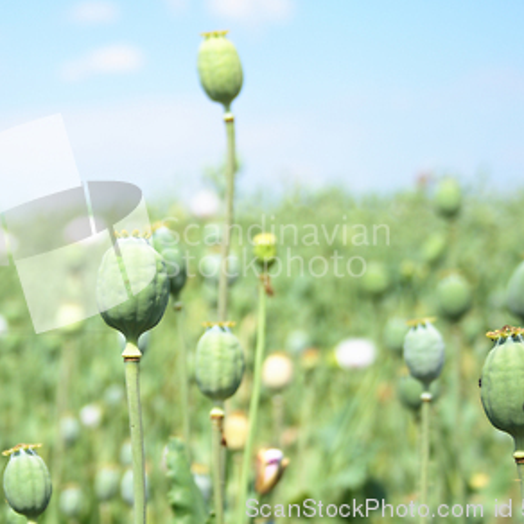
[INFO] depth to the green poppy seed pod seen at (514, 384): 50.1cm
